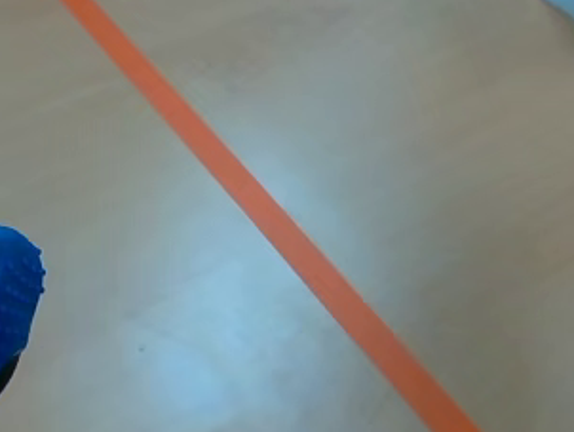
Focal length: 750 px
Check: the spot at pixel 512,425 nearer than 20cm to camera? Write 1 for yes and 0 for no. 0
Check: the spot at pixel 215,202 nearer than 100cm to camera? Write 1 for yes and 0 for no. 1
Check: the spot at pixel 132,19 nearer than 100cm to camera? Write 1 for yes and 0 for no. 1
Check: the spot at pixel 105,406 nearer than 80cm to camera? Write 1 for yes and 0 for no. 1
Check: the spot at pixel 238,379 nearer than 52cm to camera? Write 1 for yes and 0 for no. 1
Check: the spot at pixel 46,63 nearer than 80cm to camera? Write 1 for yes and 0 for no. 1
